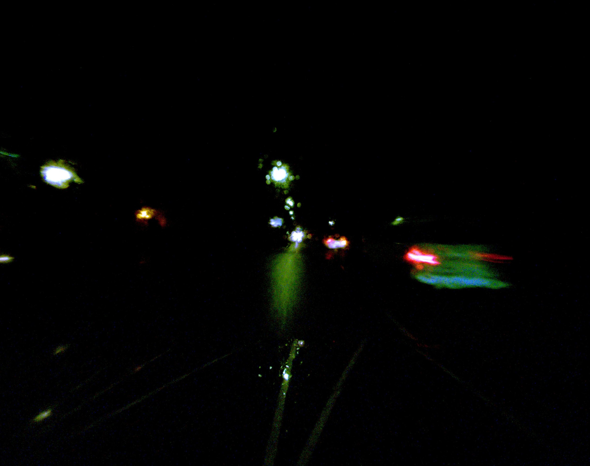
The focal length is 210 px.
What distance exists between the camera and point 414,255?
5.09 metres

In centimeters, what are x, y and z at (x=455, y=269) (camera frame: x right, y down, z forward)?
(315, 68, 409)

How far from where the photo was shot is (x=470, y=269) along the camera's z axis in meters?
4.09

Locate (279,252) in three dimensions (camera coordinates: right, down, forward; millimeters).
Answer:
(-1445, 1469, 17901)

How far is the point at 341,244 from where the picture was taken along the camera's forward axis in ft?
63.0

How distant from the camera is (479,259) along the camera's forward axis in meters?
4.06

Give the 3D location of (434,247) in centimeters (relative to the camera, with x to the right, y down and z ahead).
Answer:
(294, 25, 439)

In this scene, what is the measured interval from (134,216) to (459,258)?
37.7m

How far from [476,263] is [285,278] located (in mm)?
5552

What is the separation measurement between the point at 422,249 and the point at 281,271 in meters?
5.68

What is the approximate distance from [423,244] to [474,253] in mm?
1338

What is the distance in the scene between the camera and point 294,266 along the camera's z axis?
34.9 ft

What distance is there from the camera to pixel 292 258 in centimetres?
1346

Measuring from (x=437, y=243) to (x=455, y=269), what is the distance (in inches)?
23.0

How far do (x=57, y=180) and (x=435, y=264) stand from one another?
24.7ft

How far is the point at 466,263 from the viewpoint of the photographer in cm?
408

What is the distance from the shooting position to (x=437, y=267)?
4275 mm

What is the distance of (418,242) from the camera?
526 cm
